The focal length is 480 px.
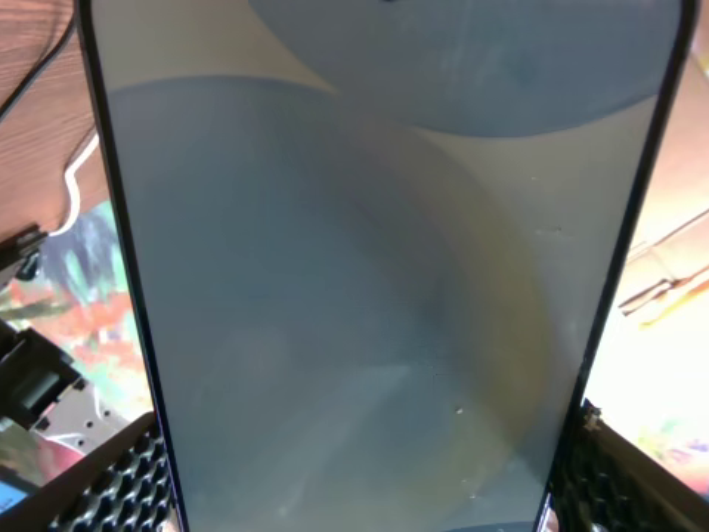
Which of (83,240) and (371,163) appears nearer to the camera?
(371,163)

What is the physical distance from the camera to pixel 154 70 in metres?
0.060

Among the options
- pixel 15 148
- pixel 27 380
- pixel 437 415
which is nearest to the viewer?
pixel 437 415

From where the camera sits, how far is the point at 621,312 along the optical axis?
38.50 inches

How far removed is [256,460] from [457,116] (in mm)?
68

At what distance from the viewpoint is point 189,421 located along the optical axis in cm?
8.4

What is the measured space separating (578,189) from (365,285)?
0.033 meters

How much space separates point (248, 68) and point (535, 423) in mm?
73

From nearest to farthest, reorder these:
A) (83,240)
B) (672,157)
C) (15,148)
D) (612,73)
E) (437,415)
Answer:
(612,73) < (437,415) < (15,148) < (672,157) < (83,240)

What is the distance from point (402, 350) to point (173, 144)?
46 mm

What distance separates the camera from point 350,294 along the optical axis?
7.4 cm

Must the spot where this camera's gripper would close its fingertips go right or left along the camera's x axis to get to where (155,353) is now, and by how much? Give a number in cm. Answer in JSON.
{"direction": "left", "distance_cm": 3.0}

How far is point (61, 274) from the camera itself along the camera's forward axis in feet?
3.724

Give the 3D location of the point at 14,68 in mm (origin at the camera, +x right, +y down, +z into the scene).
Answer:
(-225, -130, 309)

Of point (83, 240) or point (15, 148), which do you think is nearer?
point (15, 148)

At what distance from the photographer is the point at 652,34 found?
60mm

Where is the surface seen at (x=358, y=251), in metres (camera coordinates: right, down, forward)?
(0.000, -0.002, 0.071)

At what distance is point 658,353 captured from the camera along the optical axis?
1008 mm

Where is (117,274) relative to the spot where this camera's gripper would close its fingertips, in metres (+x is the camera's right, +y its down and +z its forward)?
(-0.568, -0.014, 1.044)

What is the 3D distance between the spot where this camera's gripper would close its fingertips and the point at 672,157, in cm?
96.6

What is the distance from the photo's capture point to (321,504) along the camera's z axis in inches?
3.67

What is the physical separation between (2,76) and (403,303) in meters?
0.356

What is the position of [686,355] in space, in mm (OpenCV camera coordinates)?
(686, 186, 1000)

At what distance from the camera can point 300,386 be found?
0.265ft

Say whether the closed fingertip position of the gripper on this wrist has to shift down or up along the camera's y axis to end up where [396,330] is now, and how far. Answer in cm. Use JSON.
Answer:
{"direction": "up", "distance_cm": 2.4}

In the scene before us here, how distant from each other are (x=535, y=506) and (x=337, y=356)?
0.051 meters

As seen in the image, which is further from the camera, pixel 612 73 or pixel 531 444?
pixel 531 444
